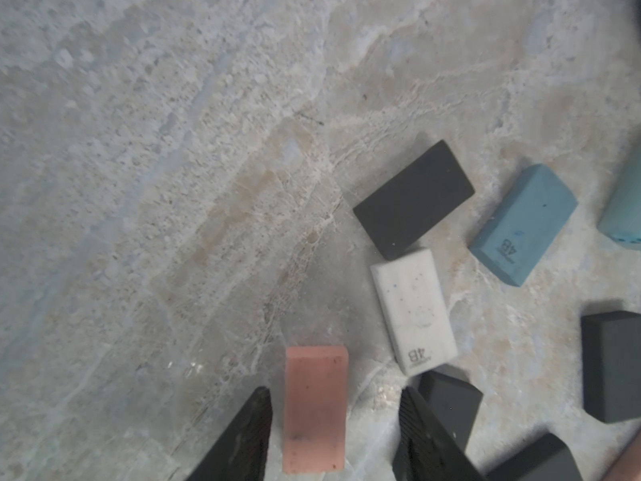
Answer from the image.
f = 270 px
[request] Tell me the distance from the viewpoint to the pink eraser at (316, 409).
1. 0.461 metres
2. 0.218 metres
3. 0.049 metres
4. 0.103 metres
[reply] 4
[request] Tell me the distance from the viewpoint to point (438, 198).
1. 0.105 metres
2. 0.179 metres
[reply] 1
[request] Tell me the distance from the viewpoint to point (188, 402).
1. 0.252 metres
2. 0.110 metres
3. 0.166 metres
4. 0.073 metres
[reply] 2
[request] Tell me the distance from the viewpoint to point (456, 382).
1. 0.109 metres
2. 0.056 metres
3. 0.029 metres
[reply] 1
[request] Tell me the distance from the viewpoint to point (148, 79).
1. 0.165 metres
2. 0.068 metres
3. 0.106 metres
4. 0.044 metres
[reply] 3
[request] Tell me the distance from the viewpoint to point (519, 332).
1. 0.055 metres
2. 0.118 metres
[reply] 2
